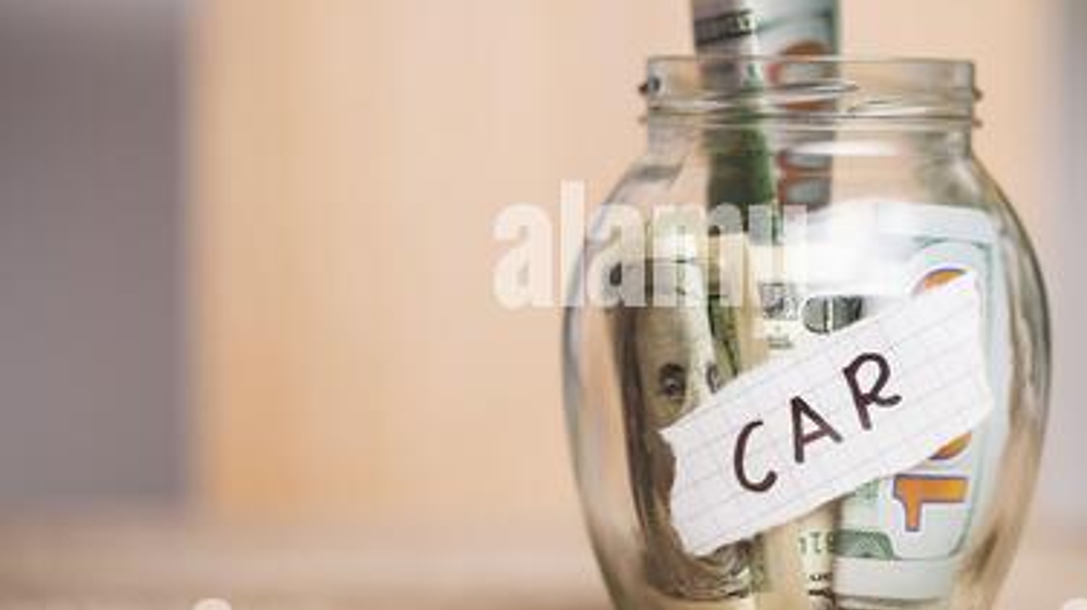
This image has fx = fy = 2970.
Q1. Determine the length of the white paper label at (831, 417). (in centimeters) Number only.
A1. 8.1

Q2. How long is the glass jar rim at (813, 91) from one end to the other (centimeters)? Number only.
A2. 8.0

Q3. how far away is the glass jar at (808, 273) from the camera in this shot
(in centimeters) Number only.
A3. 68.6

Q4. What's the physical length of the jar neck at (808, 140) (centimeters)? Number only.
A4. 7.8

